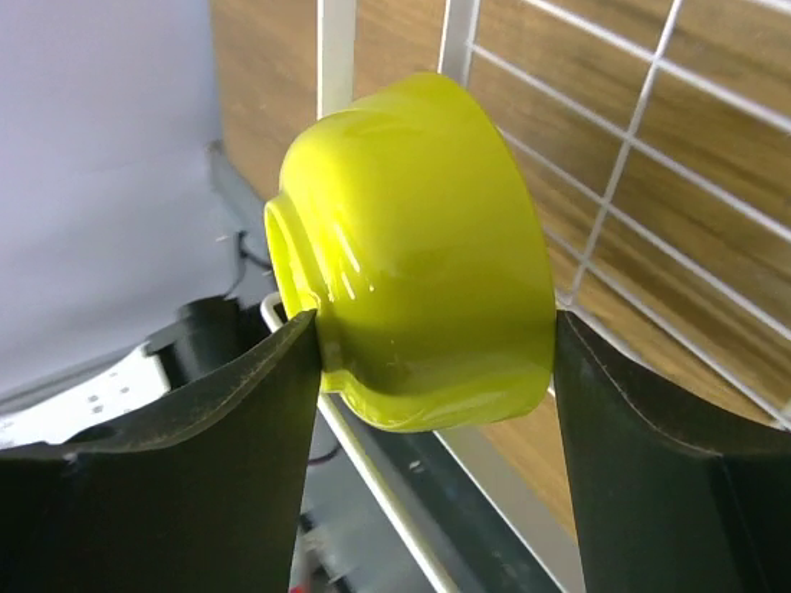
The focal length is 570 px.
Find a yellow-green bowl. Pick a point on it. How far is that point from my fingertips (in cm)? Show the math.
Where the fingertips would meet: at (438, 325), depth ≈ 14.9 cm
Yellow-green bowl: at (404, 229), depth ≈ 13.0 cm
Ahead = object depth - fingertip depth = 13.0 - 14.9 = -1.9 cm
Right of the fingertips ≈ -0.7 cm
Down from the fingertips ≈ -2.4 cm
Straight-line distance = √(ahead² + right² + down²) = √((-1.9)² + (-0.7)² + (-2.4)²) = 3.1 cm
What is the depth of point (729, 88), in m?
0.198
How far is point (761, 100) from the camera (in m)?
0.191
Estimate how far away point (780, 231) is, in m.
0.200
